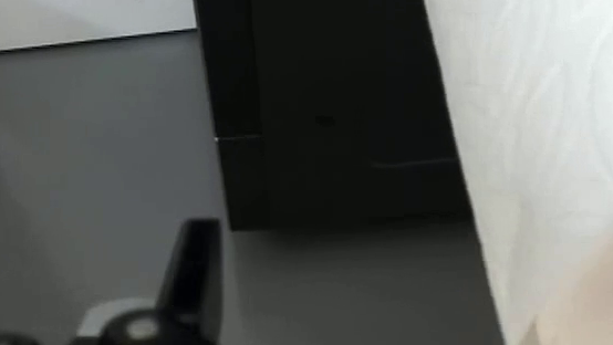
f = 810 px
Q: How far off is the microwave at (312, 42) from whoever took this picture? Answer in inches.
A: Seen from the camera, the microwave at (312, 42) lies at a depth of 17.6 inches.
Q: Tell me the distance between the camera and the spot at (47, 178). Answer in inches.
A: From the viewpoint of this photo, the spot at (47, 178) is 27.1 inches away.
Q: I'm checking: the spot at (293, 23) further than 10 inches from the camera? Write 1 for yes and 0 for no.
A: 1
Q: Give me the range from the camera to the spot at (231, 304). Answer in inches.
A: From where the picture was taken, the spot at (231, 304) is about 23.2 inches away.
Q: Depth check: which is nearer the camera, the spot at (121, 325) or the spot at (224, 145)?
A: Out of the spot at (121, 325) and the spot at (224, 145), closest to the camera is the spot at (121, 325).
